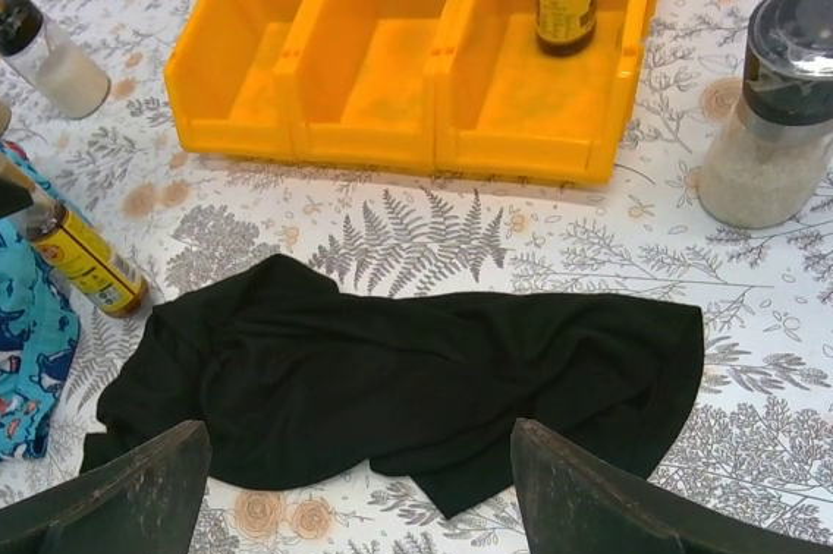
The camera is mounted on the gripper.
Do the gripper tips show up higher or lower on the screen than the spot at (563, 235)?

In the picture, the gripper tips appear lower than the spot at (563, 235).

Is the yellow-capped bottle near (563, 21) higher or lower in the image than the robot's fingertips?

The yellow-capped bottle near (563, 21) is higher in the image.

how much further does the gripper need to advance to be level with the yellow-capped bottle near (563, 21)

Only counting the approach direction, the yellow-capped bottle near (563, 21) is forward of the fingertip plane by 37.2 centimeters.

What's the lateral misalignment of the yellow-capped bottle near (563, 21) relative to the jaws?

The left/right displacement of the yellow-capped bottle near (563, 21) relative to the tool tip is 14.4 centimeters right.

